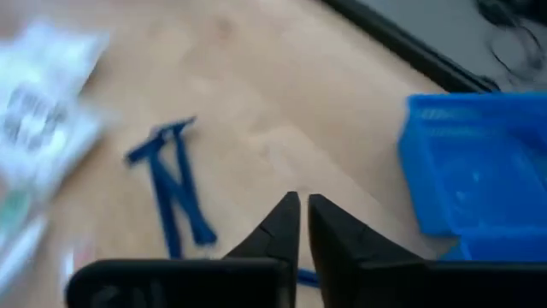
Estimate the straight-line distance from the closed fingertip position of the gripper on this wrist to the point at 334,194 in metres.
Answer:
0.142

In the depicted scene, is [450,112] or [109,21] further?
[109,21]

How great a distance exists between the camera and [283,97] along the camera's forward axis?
0.284 meters

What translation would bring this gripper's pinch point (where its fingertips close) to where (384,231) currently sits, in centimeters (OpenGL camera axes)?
(8.1, -4.5, -12.3)

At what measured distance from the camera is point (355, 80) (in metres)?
0.300

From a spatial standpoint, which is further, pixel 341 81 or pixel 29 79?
pixel 341 81

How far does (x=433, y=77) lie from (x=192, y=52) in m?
0.267

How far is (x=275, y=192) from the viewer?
0.243 metres

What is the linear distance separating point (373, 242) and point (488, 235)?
156mm

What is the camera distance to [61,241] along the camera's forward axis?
21.0 cm

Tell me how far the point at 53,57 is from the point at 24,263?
17.6cm

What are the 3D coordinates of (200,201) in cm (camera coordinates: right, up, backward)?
(-6.3, -3.8, -23.4)

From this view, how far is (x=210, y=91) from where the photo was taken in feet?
0.924

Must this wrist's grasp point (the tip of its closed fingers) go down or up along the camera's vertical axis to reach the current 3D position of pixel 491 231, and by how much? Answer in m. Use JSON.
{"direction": "down", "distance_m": 0.029}

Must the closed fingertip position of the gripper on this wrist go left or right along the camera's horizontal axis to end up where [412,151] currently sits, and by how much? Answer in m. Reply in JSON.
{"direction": "right", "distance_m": 0.104}

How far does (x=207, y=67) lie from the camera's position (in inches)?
11.60

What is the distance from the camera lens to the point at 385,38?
1.057 ft

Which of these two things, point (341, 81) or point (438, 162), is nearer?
point (438, 162)

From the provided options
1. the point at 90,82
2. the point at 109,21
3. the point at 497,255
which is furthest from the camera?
the point at 109,21

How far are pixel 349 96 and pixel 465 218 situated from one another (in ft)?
0.507

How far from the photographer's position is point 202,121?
268 mm

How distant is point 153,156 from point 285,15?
0.229 metres

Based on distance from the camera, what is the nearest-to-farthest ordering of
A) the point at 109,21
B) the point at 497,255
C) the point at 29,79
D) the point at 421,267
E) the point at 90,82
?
the point at 421,267, the point at 497,255, the point at 29,79, the point at 90,82, the point at 109,21

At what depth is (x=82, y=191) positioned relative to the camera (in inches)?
9.00

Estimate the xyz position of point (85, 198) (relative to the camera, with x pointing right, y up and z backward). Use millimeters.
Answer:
(-156, -35, -226)

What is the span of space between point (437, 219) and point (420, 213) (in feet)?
0.087

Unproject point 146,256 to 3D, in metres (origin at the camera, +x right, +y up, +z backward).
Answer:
(-0.098, -0.077, -0.210)
